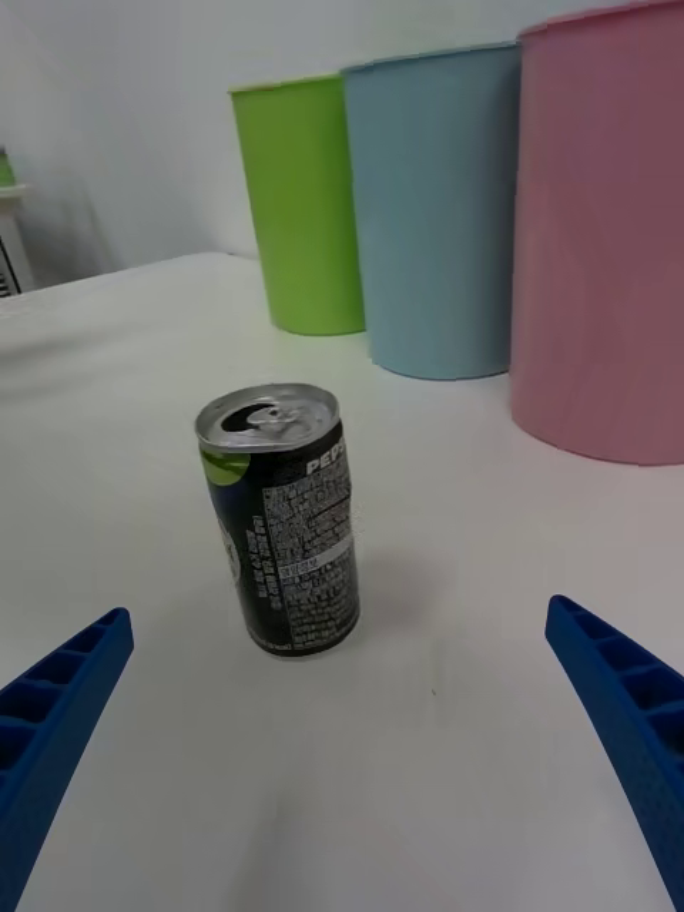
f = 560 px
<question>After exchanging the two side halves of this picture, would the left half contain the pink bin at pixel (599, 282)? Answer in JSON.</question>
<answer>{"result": "yes"}</answer>
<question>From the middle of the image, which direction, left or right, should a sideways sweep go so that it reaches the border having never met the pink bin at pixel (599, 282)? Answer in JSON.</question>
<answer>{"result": "left"}</answer>
